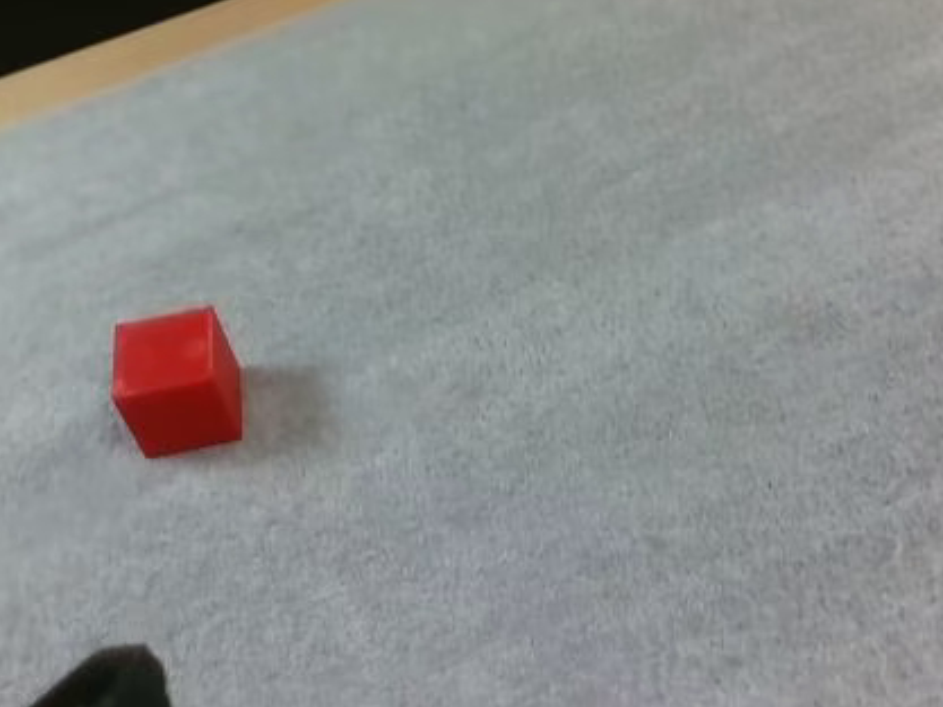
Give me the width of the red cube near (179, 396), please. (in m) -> approx. 0.050 m
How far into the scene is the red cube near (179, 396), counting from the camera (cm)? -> approx. 50.7 cm
